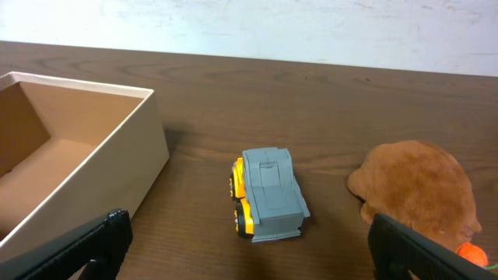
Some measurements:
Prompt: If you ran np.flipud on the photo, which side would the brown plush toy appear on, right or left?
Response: right

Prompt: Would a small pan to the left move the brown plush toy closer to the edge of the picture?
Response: yes

